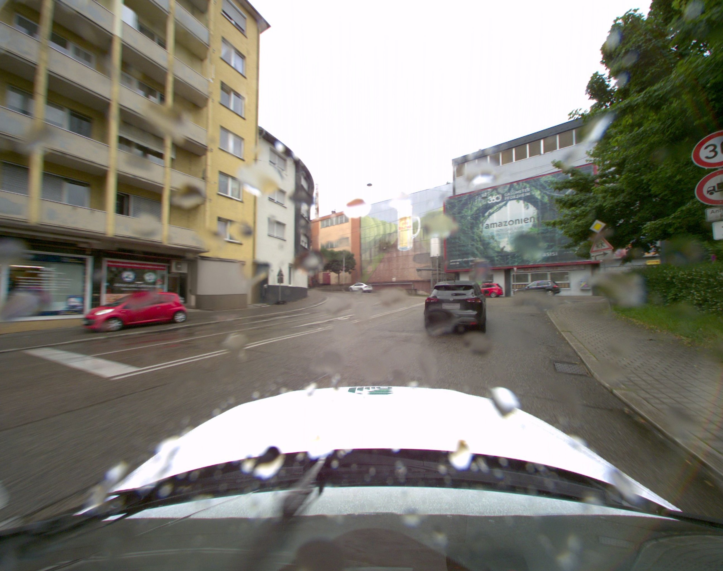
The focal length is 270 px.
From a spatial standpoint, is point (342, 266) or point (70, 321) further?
point (342, 266)

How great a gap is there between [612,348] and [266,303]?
20.0m

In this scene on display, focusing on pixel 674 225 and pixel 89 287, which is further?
pixel 89 287

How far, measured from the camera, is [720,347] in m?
5.16

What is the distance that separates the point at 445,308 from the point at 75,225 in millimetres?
14638

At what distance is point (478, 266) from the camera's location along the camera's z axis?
99.4 feet

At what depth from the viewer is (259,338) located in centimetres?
815

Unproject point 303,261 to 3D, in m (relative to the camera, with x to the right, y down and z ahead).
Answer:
(-6.24, -2.17, 26.86)

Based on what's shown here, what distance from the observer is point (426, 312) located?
8.00m

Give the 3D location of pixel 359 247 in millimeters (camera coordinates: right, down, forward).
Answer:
(-1587, -7512, 56650)

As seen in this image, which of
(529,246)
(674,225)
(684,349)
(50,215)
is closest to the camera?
(684,349)

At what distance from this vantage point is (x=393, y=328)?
901 cm

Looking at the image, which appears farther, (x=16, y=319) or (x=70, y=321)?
(x=70, y=321)

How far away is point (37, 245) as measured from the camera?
10.9 m

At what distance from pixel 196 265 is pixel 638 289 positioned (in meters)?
22.9

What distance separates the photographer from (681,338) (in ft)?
19.9

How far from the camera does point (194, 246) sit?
48.5 ft

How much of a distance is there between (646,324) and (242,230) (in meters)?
20.4

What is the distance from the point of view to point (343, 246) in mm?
59392

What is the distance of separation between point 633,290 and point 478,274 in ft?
57.1

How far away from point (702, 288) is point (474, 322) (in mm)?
6819

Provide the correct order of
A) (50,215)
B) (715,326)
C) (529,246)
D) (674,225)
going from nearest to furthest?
(715,326)
(674,225)
(50,215)
(529,246)

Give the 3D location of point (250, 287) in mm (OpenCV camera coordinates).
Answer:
(-8402, 265, 19494)
